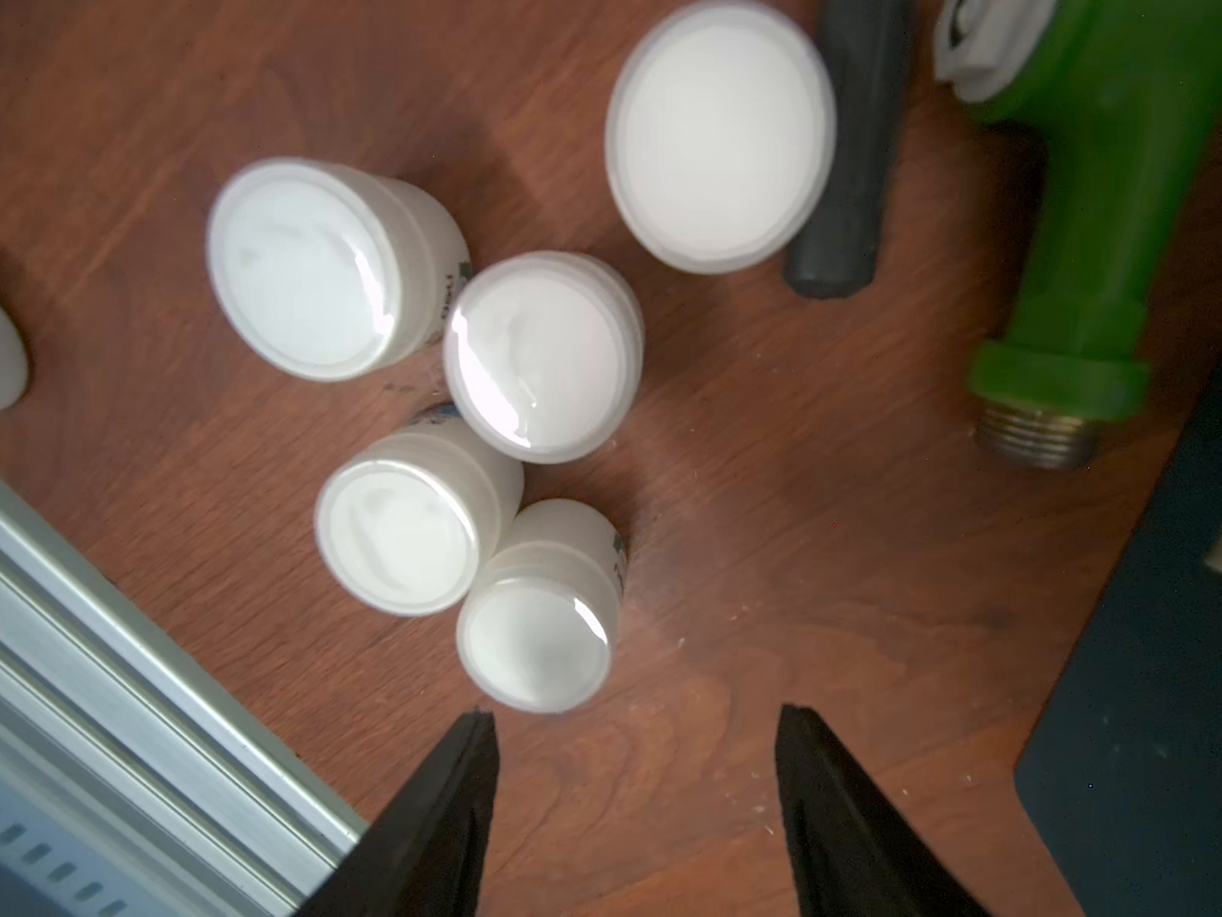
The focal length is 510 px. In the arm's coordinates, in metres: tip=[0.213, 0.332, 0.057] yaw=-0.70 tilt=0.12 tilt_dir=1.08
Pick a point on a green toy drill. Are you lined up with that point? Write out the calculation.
Green toy drill: at (1116, 74)
Spot straight below the gripper: (654, 590)
Offset right in the image ~ 0.072 m
Offset up in the image ~ 0.105 m
Image right, in the arm's axes = (cos(yaw), sin(yaw)) = (cos(-0.70), sin(-0.70)) = (0.765, -0.644)
Image up, in the arm's axes = (-sin(yaw), cos(yaw)) = (0.644, 0.765)
Move = offset right * image right + offset up * image up = 0.072 * (0.765, -0.644) + 0.105 * (0.644, 0.765) = (0.123, 0.034) m
Target = tip + move = (0.213, 0.332) + (0.123, 0.034) = (0.336, 0.366) m
Distance to move = sqrt(0.123**2 + 0.034**2) = 0.128 m
Lined up (within 0.02 m)? 0.128 >= 0.02, so no
